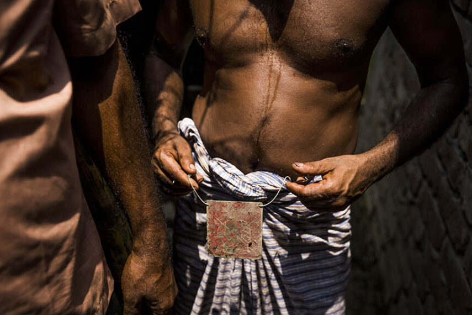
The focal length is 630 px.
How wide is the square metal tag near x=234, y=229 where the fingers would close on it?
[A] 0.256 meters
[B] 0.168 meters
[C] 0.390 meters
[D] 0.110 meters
[D] 0.110 meters
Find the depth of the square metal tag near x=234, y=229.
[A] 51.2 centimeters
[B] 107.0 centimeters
[B] 107.0 centimeters
